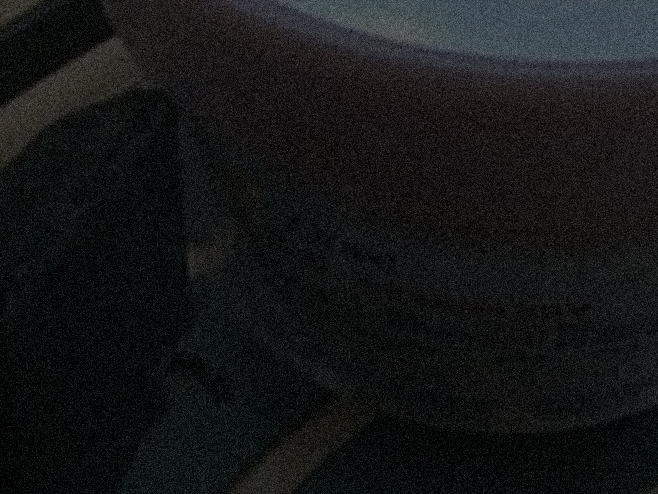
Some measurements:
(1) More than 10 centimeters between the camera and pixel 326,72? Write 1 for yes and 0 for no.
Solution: 0
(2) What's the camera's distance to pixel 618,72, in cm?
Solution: 6
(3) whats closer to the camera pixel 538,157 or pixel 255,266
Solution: pixel 538,157
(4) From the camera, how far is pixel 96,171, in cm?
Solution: 8
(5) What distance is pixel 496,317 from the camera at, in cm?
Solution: 9
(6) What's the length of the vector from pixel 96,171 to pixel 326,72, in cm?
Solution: 2
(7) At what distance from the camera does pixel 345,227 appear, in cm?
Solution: 8
